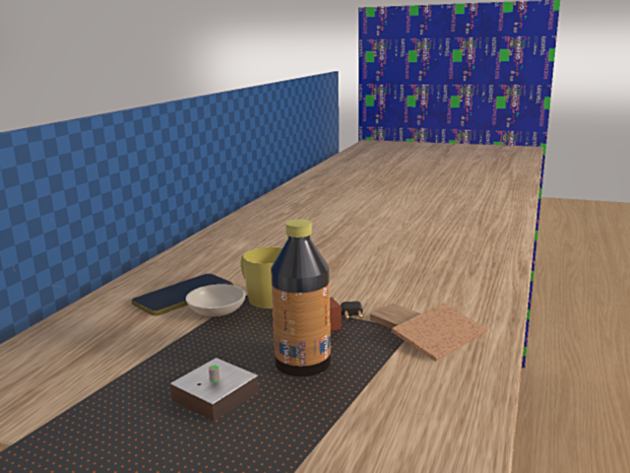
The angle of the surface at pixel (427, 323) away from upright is 78°.
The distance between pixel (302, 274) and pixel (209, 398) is 170 millimeters.
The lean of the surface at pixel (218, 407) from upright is 1°.
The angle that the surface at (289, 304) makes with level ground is 90°.
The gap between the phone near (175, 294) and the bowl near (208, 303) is 13 millimeters.
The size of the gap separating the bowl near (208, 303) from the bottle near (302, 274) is 127 millimeters.
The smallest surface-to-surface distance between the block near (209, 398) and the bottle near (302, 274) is 48 millimeters.
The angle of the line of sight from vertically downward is 72°.
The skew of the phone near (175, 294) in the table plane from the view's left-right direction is 46°.
